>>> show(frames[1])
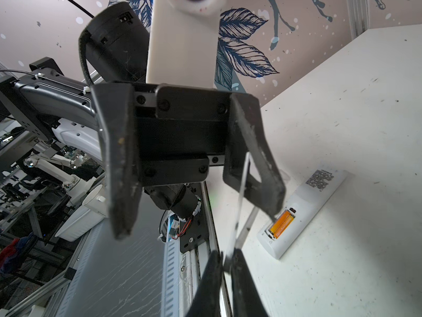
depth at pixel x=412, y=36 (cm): 40.6
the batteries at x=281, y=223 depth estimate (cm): 28.7
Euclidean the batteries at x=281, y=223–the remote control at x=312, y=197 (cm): 6.6
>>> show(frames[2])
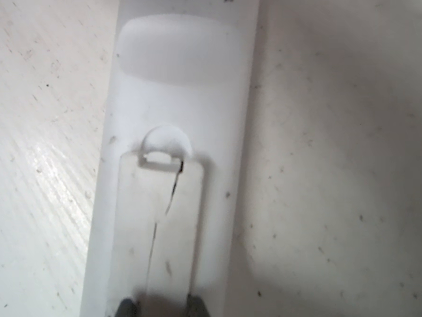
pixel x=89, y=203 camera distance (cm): 12.0
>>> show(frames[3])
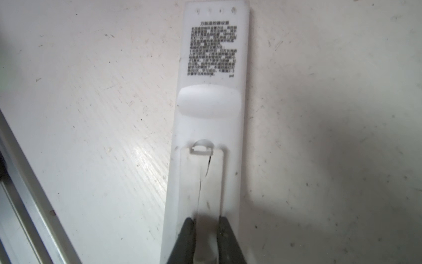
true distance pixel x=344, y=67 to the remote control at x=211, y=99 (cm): 10.0
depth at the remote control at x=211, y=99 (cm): 11.0
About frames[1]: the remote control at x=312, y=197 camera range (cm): 28.1
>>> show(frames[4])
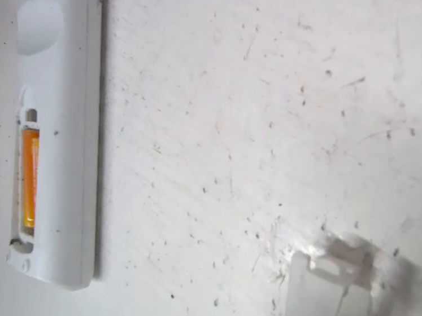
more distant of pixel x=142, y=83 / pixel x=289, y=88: pixel x=142, y=83
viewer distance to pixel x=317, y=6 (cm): 10.8
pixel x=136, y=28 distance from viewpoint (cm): 17.6
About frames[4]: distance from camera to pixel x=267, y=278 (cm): 12.0
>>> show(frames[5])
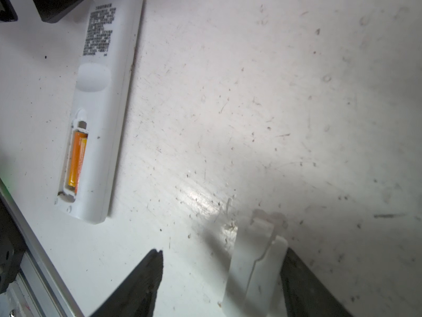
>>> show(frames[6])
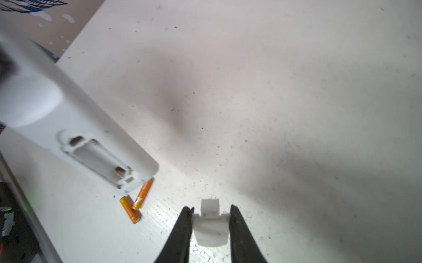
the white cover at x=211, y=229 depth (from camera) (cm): 9.5
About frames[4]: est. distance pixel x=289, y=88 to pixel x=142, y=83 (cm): 7.6
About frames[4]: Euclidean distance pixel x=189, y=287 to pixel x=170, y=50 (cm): 8.5
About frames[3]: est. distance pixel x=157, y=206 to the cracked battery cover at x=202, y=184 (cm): 4.9
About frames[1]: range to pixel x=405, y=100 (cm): 30.9
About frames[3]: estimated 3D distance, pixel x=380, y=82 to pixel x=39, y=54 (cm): 27.9
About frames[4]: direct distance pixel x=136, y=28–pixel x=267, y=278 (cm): 11.2
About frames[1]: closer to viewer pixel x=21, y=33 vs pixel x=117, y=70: pixel x=117, y=70
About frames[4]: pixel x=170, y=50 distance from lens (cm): 15.8
